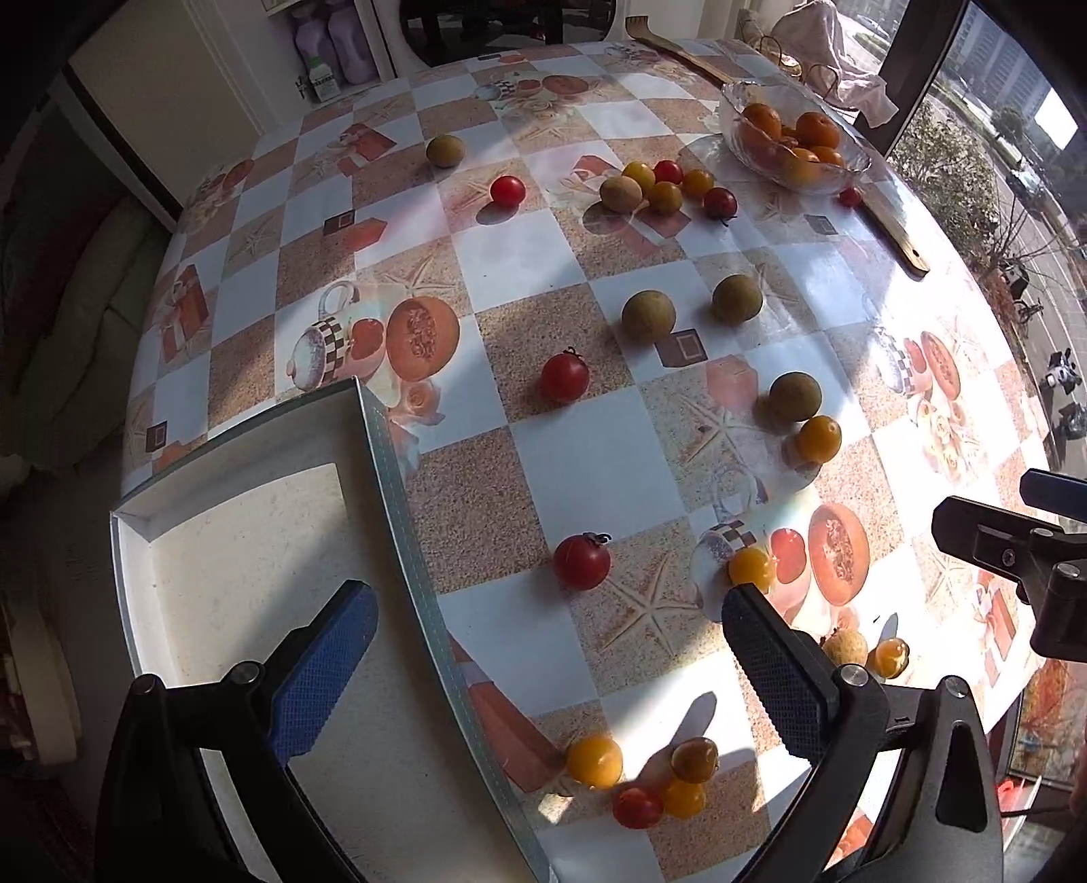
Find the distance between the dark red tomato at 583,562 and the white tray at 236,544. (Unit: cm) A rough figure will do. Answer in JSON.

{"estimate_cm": 19}

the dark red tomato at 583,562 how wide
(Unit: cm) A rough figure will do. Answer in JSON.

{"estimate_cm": 2}

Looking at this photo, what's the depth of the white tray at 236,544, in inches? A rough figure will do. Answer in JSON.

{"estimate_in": 7}

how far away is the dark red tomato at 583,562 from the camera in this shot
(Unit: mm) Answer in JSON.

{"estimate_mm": 161}

